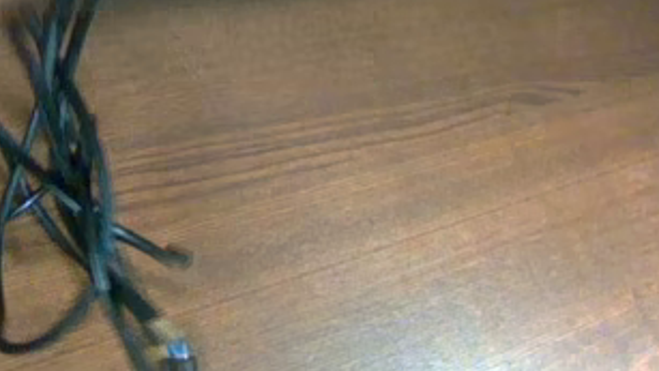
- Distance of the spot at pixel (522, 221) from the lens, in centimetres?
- Looks like 58.1 centimetres.
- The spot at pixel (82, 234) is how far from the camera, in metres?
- Maybe 0.397 metres.
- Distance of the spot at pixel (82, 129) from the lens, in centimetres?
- Its depth is about 41.7 centimetres.
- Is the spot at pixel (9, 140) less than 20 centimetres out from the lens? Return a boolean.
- False
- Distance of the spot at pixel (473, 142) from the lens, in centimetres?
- It's roughly 58.3 centimetres from the lens.
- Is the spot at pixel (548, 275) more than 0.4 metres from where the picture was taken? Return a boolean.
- True
